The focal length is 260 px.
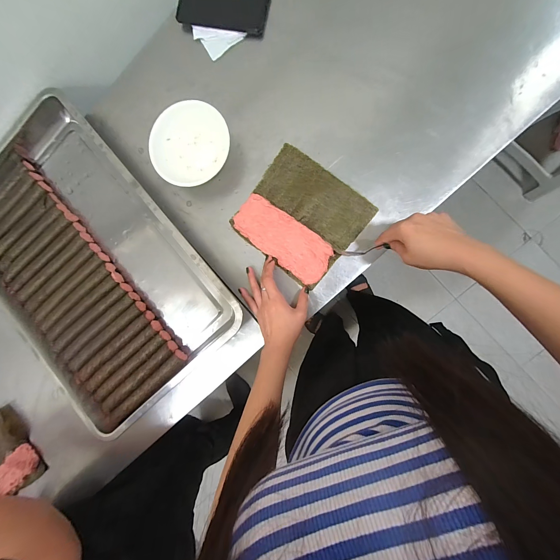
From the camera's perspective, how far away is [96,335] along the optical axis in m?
0.522

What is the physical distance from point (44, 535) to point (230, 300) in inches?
17.76

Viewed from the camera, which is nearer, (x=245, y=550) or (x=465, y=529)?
(x=465, y=529)

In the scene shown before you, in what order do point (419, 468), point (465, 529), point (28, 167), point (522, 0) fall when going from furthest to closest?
1. point (28, 167)
2. point (522, 0)
3. point (419, 468)
4. point (465, 529)

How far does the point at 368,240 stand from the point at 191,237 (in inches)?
13.07

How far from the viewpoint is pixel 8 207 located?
0.543 m

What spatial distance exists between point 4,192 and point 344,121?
68.9 centimetres

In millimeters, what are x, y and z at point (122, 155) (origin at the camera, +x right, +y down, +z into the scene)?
(-320, -253, 534)

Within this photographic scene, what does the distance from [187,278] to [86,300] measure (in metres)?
0.213

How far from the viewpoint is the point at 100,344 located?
518mm

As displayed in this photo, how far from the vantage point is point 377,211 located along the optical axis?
0.453 m

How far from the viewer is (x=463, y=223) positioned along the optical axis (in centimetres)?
117.8

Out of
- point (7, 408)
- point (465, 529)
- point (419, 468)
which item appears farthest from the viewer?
point (7, 408)

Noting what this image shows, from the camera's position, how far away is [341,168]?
0.467 m

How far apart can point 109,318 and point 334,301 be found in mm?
963

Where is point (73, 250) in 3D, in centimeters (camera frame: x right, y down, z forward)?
(-41.3, -5.9, 52.5)

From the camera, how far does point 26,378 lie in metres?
0.587

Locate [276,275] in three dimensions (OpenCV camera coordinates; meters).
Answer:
(-0.006, -0.009, 0.485)

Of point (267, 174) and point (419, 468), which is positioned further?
point (267, 174)

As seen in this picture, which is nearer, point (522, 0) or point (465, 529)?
point (465, 529)

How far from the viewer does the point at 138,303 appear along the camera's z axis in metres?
0.509

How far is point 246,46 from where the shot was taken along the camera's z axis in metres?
0.484

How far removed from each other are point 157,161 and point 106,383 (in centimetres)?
43.7
